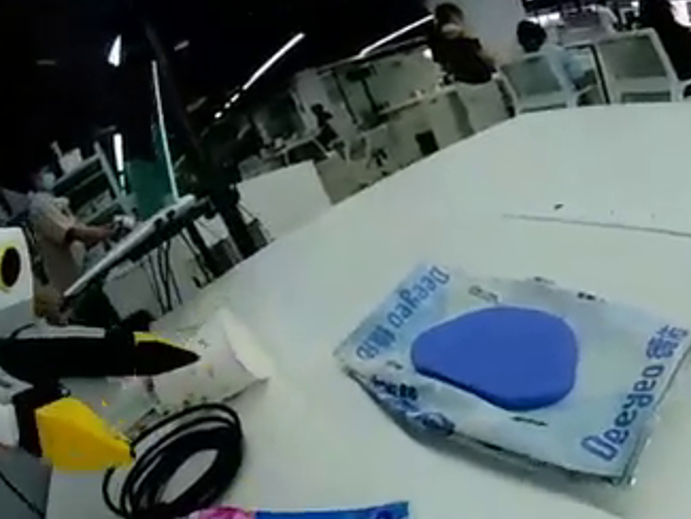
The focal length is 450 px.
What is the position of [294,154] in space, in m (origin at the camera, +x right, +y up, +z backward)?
(-0.652, 1.304, -5.434)

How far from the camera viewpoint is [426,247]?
46.3cm

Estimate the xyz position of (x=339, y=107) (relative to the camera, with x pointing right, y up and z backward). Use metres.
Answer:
(-0.134, 1.881, -5.341)

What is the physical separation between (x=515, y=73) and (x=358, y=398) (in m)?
3.054

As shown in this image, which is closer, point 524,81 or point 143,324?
point 143,324

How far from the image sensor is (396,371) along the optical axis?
0.851 feet

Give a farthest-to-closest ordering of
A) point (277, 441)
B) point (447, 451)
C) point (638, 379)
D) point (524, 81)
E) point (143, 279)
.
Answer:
point (524, 81) → point (143, 279) → point (277, 441) → point (447, 451) → point (638, 379)

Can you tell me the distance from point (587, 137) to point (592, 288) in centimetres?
48.4

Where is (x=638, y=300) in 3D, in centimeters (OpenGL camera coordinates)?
(18.0, -2.0, -23.4)

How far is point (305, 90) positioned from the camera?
5286 mm

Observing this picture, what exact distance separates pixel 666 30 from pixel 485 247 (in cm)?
253.2

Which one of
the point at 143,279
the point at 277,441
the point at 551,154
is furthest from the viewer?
the point at 143,279

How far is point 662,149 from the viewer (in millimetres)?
461

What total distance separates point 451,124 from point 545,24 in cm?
174.2

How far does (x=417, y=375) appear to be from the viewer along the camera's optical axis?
244mm

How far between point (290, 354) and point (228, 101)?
5.480 meters

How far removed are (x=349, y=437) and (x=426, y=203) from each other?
0.435 m

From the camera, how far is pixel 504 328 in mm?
245

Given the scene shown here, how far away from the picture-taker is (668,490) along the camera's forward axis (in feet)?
0.400

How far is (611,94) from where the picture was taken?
7.816ft

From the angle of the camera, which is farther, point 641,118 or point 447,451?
point 641,118

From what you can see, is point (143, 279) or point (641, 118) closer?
point (641, 118)

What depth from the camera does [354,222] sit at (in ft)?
2.293
